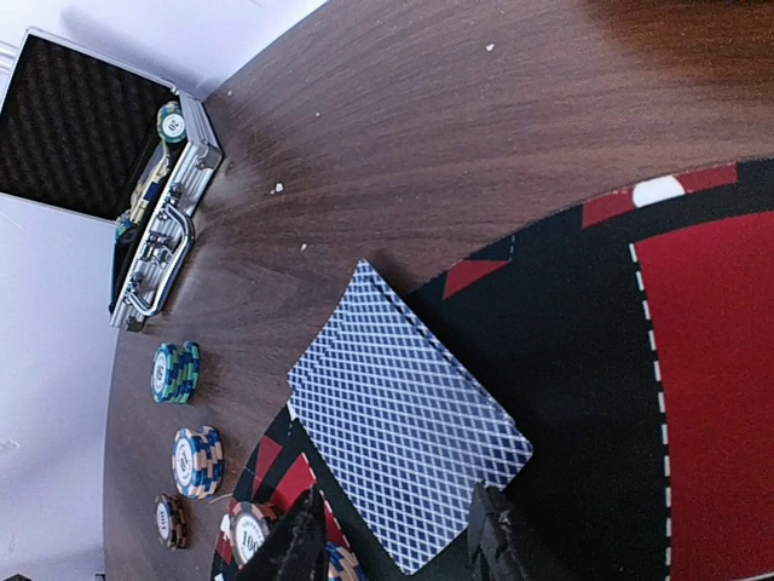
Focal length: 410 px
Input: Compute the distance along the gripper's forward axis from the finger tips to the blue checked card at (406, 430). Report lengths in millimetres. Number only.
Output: 31
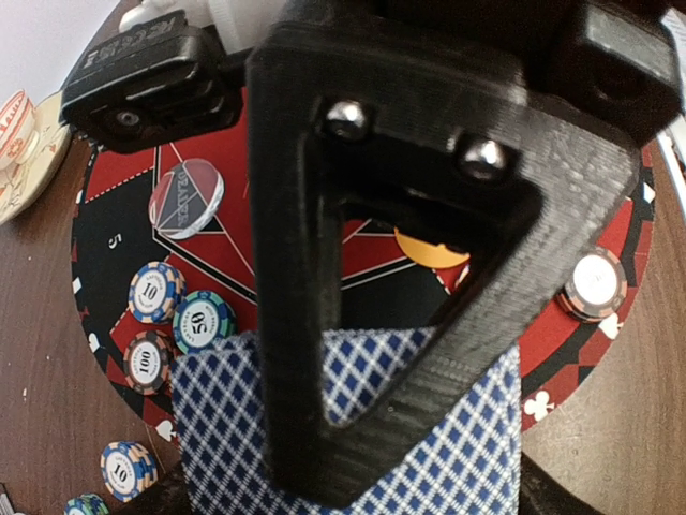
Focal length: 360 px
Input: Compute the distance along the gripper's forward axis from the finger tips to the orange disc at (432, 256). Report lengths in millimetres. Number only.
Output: 110
